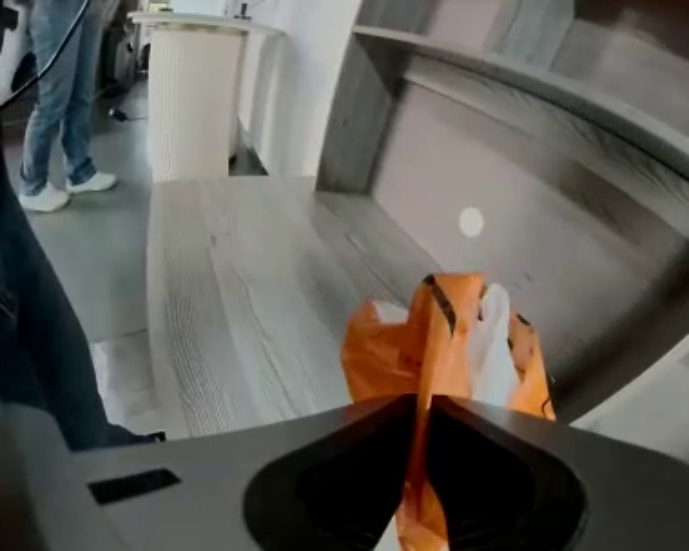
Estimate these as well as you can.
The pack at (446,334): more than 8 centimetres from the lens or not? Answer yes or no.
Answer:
yes
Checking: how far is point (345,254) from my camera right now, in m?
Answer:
approx. 0.467 metres
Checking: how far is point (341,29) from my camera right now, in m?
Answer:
approx. 0.640 metres
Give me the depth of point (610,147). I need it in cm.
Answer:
approx. 19.6 centimetres
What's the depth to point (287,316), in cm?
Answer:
approx. 35.1 centimetres
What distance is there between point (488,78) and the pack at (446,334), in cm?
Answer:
approx. 41.6 centimetres
